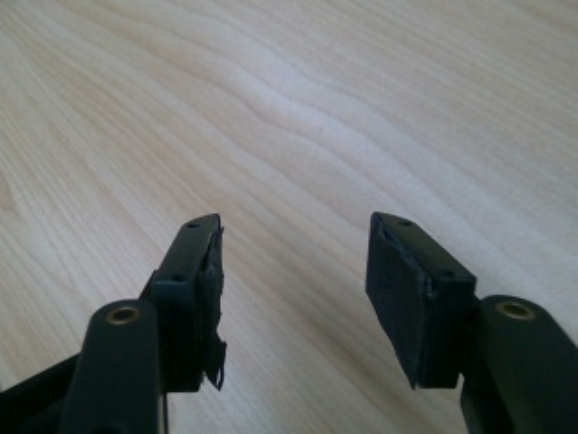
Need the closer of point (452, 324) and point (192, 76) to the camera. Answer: point (452, 324)
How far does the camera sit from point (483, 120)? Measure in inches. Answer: 6.3 inches
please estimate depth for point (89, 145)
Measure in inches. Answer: 6.8 inches
